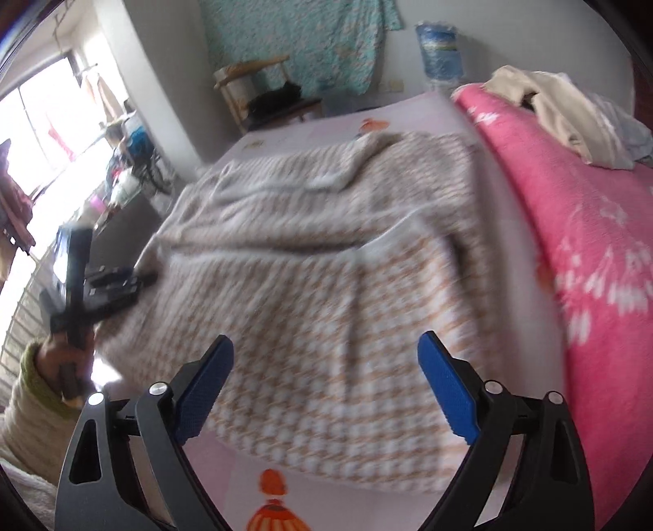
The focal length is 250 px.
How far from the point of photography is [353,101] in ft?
4.689

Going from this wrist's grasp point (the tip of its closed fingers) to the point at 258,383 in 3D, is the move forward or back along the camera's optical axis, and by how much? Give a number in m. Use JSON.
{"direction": "forward", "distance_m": 0.028}

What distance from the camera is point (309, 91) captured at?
4.609ft

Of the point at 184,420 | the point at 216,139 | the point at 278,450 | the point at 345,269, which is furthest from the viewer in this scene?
the point at 216,139

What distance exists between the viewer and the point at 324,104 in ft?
4.698

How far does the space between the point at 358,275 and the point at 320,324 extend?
47mm

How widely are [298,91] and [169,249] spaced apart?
1245mm

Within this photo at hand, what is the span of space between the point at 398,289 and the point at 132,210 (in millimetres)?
1499

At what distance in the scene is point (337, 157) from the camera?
292 mm

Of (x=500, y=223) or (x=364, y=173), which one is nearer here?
(x=500, y=223)

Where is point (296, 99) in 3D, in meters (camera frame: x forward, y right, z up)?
(1.106, -0.147, 0.914)

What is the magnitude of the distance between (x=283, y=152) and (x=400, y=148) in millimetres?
277

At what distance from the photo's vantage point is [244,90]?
130.2cm

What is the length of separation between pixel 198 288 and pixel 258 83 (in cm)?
182.8

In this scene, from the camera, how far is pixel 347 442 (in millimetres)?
126

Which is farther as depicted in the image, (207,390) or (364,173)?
(364,173)

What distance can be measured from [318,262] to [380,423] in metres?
0.131

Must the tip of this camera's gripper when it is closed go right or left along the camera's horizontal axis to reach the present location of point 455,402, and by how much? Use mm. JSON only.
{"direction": "right", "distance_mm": 45}

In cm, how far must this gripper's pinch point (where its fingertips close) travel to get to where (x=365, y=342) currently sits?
4.4

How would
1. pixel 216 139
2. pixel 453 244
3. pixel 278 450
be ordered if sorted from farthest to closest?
pixel 216 139 → pixel 453 244 → pixel 278 450

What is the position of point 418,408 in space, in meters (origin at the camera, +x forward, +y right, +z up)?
(0.126, 0.056, -0.082)

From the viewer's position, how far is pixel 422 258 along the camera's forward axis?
0.559ft

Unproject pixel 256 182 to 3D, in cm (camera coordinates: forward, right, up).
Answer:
(30.5, -8.7, 11.5)

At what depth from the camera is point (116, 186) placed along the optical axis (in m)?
1.054

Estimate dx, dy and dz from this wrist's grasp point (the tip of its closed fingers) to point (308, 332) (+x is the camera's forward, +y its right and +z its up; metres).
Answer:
(0.046, -0.012, -0.007)

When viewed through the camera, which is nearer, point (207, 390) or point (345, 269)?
point (207, 390)

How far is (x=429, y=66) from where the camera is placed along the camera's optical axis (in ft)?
3.397
